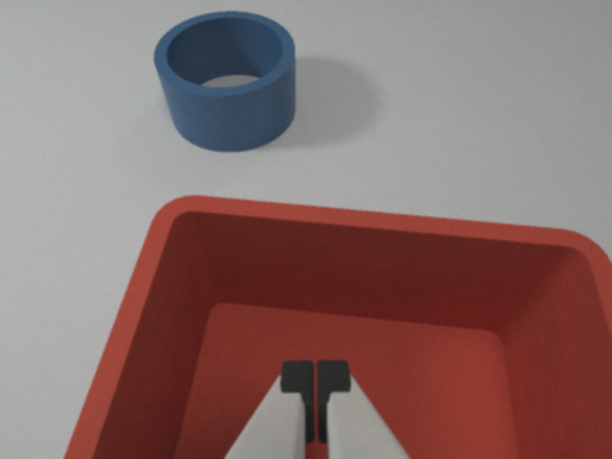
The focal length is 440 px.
Prompt: I need to center on the spot at pixel (197, 13). Shift left or right?
Response: left

Prompt: How close are the fingertips to the spot at pixel (524, 106), distance-wise (centimeters)? Digits only.
Response: 29.4

Prompt: Tell me whether the bin at (372, 298) or the roll of tape at (227, 55) is closer to the end effector's fingertips.
Response: bin

Prompt: What is the depth gap between the gripper fingertips and the spot at pixel (197, 13), along the approach direction only (centimeters)? Digits only.
Response: 30.3

Prompt: My hand camera: how far up or down to the spot at pixel (197, 13) from my aim (centimeters)? Digits only. Count up as positive.
Response: 19.4

Prompt: How much left-right adjustment before the fingers are lined up with the spot at pixel (207, 106) (centimeters)? Digits only. Use signs: + is right.
Response: -6.6

